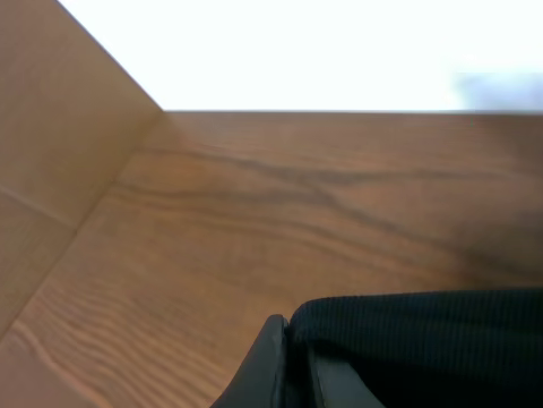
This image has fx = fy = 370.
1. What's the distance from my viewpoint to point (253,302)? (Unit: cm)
Estimated at 31.6 centimetres.
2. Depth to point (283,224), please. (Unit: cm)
That's 34.7 centimetres.
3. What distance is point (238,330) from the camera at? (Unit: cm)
About 30.9 centimetres from the camera.
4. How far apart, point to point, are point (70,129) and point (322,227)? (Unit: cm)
It's about 35.7 centimetres.
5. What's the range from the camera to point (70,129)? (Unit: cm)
Around 48.1 centimetres.
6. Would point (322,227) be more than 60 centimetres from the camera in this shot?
Nope
